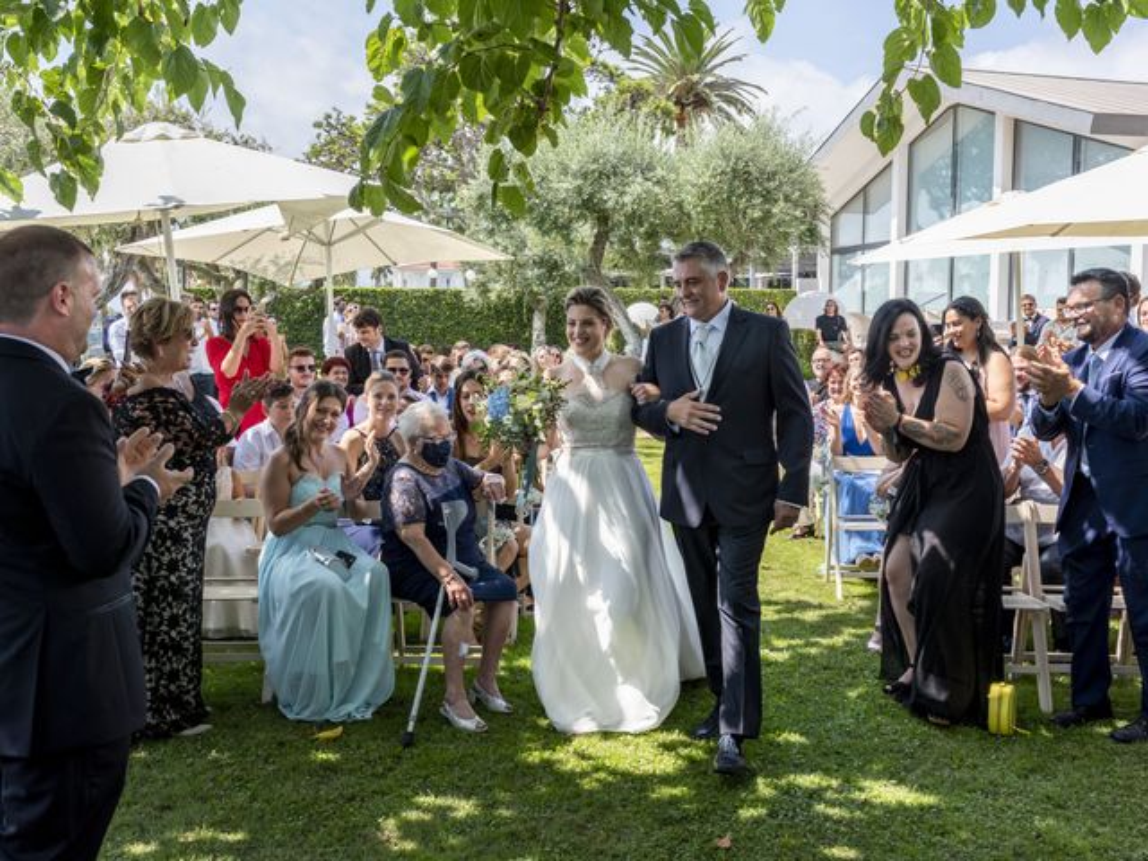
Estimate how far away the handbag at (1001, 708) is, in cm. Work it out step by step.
Endpoints: (1001, 681), (1001, 735)
Real size ≈ 27.8 cm
Size in pixels = 735 − 681 = 54 px
Focal length ≈ 1050 px
Distance = focal length × real size / size in pixels = 1050 × 27.8 / 54 = 540.6 cm
